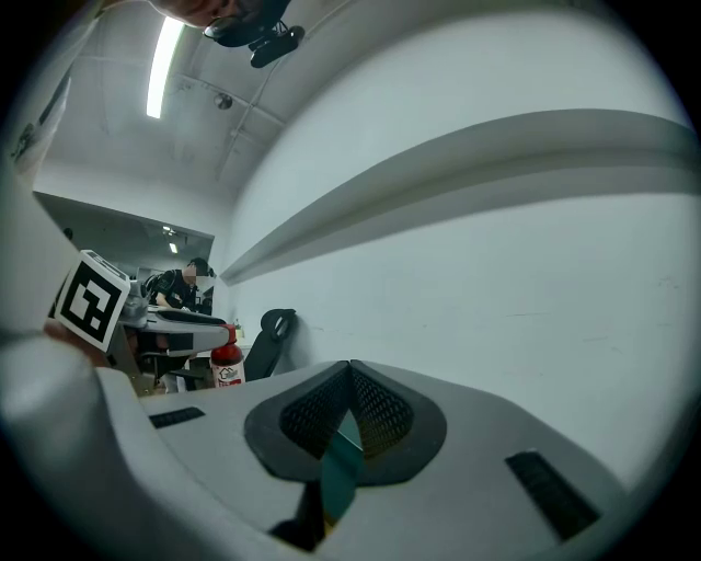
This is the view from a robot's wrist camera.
Q1. depth of the surface at x=264, y=335
Answer in cm.
A1. Maybe 83 centimeters.

Q2. Q: distance between the surface at x=276, y=323 and the surface at x=231, y=194? Answer in cm.
A2. Around 319 centimeters, point to point.

Q3. The surface at x=291, y=145 — depth? Answer in cm.
A3. Maybe 103 centimeters.

